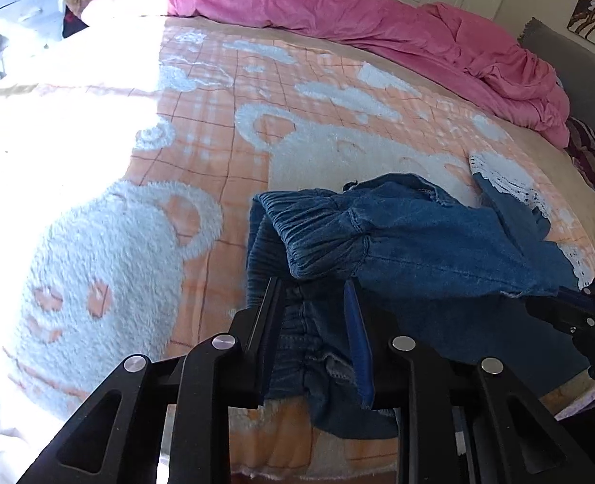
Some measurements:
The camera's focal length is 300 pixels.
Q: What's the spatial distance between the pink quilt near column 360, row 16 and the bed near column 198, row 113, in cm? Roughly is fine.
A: about 65 centimeters
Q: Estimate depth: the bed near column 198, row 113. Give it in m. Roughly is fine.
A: about 0.32 meters
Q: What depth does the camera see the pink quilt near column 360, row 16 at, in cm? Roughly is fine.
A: about 65 centimeters
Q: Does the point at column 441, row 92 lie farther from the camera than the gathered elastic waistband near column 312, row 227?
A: yes
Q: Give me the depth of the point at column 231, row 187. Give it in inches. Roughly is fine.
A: about 10 inches
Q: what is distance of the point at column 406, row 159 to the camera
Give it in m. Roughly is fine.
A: about 0.37 meters
